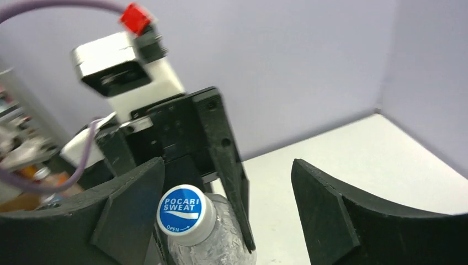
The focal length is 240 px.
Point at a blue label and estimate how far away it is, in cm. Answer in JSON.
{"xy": [181, 205], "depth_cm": 13.5}
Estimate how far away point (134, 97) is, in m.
0.200
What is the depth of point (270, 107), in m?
0.801
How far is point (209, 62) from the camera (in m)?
0.656
